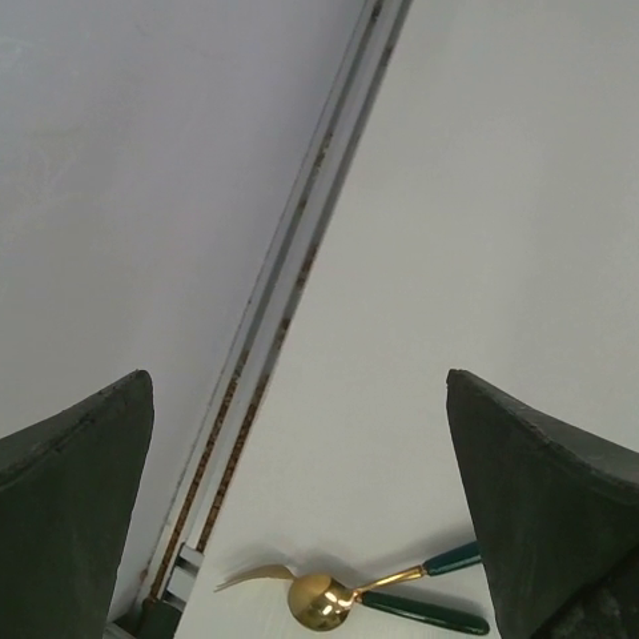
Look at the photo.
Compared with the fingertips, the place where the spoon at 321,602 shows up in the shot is lower.
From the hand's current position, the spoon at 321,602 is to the right.
